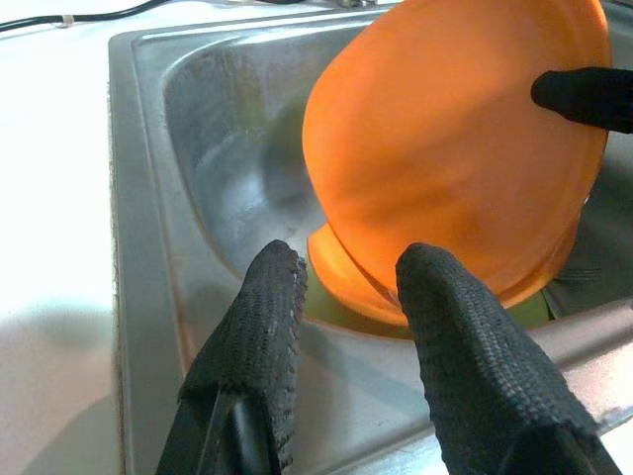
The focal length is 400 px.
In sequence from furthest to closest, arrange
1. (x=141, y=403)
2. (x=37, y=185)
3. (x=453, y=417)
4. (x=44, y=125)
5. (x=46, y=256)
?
(x=44, y=125) > (x=37, y=185) > (x=46, y=256) > (x=141, y=403) > (x=453, y=417)

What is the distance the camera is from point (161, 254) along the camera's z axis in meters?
0.17

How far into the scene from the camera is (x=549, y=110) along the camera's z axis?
0.23m

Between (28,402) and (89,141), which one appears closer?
(28,402)

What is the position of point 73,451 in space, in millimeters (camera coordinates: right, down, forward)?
(-69, 59, 113)

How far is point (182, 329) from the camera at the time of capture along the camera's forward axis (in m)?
0.14

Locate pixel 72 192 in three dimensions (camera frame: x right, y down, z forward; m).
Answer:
(-0.126, -0.026, 0.204)

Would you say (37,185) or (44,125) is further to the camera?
(44,125)

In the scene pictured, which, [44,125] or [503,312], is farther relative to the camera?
[44,125]

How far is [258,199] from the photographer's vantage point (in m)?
0.44

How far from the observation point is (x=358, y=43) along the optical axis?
324mm

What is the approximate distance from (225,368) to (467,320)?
40 millimetres

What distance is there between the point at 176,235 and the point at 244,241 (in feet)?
0.76

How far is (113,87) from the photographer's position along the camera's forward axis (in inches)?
11.48

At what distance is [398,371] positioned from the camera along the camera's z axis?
12.2cm

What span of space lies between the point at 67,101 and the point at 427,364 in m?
0.31

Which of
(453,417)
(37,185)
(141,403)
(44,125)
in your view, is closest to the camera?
(453,417)

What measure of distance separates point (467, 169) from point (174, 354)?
22.4cm

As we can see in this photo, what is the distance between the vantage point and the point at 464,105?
0.893 feet

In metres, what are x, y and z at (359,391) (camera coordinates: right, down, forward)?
(0.012, 0.044, 0.117)

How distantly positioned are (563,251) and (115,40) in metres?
0.40

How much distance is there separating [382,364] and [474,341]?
63 mm

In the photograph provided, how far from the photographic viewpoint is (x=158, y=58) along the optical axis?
333 mm
